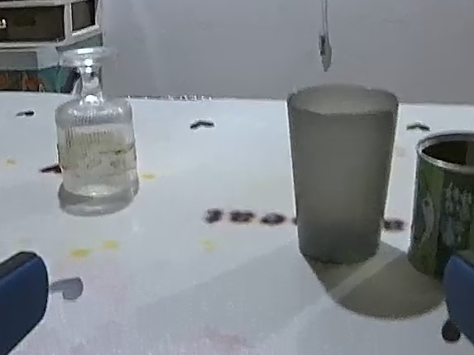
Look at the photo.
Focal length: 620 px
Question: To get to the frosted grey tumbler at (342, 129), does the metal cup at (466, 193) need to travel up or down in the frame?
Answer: up

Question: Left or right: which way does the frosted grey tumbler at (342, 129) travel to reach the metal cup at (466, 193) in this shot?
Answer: right

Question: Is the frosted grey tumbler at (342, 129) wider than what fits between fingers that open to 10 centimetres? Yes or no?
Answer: No

